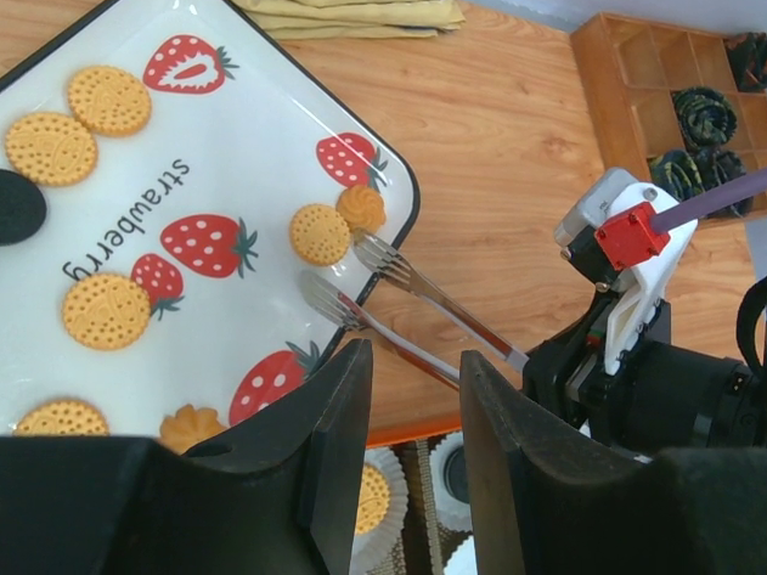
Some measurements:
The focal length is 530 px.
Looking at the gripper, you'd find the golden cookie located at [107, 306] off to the left in this shot.
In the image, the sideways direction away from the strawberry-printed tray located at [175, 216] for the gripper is right.
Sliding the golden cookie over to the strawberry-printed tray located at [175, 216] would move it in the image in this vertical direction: up.
